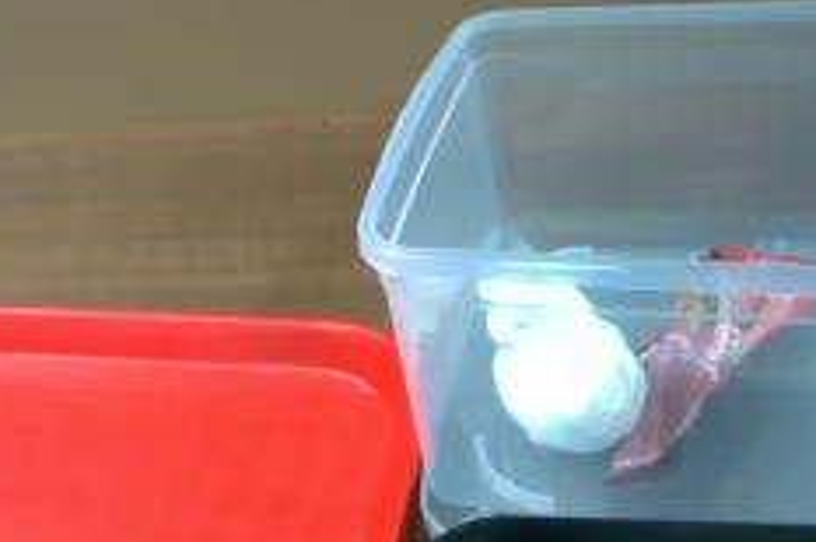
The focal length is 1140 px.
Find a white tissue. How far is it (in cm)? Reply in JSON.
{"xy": [565, 368], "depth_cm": 29.9}
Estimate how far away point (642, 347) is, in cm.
28.7
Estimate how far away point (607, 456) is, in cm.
31.1
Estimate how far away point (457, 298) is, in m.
0.29
